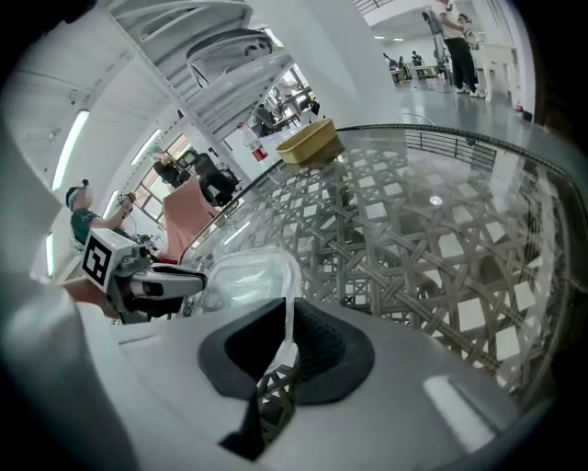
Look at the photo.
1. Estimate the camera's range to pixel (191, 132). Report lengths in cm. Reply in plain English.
I'd estimate 360.3 centimeters.
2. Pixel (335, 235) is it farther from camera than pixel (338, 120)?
no
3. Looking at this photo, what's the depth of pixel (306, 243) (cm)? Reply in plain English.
That's 17.6 centimeters.
